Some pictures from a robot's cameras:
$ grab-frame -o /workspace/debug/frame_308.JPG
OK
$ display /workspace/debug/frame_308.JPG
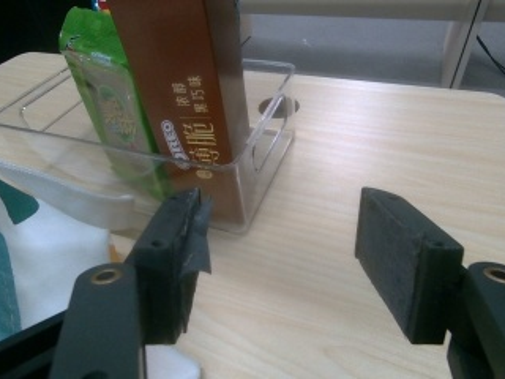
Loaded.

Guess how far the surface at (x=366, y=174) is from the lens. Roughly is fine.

roughly 32cm

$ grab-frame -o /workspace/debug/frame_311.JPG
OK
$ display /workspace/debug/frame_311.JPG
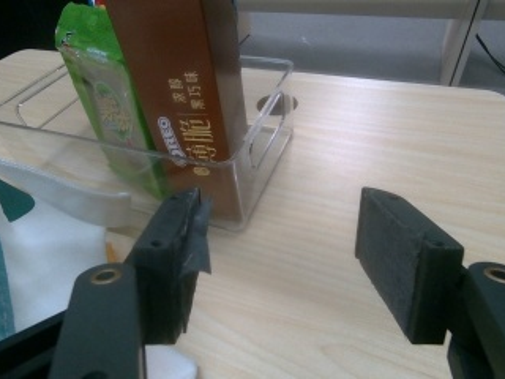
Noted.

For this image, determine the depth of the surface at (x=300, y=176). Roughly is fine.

roughly 33cm

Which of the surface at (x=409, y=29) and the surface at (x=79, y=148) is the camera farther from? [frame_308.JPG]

the surface at (x=409, y=29)

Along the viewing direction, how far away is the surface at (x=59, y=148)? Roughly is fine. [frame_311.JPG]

roughly 30cm

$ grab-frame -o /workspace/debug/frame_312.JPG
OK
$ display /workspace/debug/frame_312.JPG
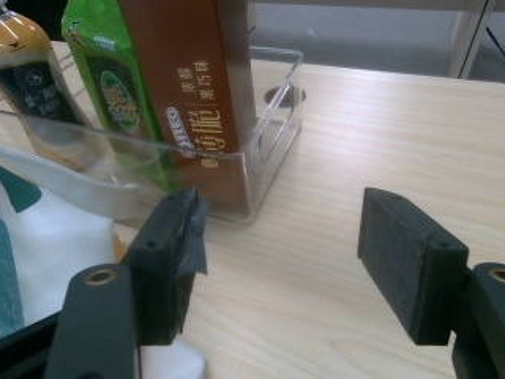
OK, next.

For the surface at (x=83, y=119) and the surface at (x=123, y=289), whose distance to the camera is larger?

the surface at (x=83, y=119)

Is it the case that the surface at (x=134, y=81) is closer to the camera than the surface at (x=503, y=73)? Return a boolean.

true

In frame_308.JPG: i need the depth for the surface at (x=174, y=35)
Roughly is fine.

roughly 18cm

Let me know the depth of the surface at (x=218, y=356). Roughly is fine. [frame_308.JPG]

roughly 22cm

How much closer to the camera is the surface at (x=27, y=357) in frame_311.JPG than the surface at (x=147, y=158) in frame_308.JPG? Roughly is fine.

19cm

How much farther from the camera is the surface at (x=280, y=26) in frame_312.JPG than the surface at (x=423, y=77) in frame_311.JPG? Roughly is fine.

50cm

